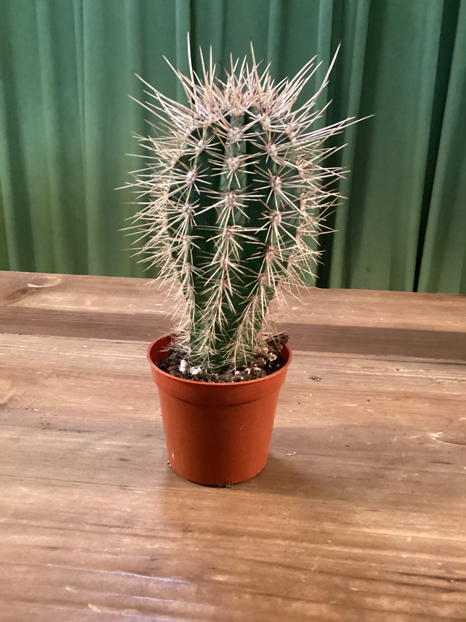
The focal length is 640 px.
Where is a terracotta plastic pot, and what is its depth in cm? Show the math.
Pixel: (217, 422)
Edges: (147, 357), (266, 454)
Size in pixels = sqrt((266 - 147)^2 + (454 - 357)^2) = 154 px
Real size: about 9.1 cm
Distance from the camera = focal length * real size / size in pixels = 640 * 9.1 / 154 = 37.8 cm
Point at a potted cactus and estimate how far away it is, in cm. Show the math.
Pixel: (228, 256)
Edges: (210, 483), (244, 60)
Size in pixels = sqrt((244 - 210)^2 + (483 - 60)^2) = 424 px
Real size: about 24.1 cm
Distance from the camera = focal length * real size / size in pixels = 640 * 24.1 / 424 = 36.4 cm
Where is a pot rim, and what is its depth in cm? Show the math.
Pixel: (213, 384)
Edges: (150, 363), (285, 369)
Size in pixels = sqrt((285 - 150)^2 + (369 - 363)^2) = 135 px
Real size: about 8.1 cm
Distance from the camera = focal length * real size / size in pixels = 640 * 8.1 / 135 = 38.4 cm
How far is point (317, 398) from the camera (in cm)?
47.5
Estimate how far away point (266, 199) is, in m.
0.338
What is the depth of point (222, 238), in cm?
33.7
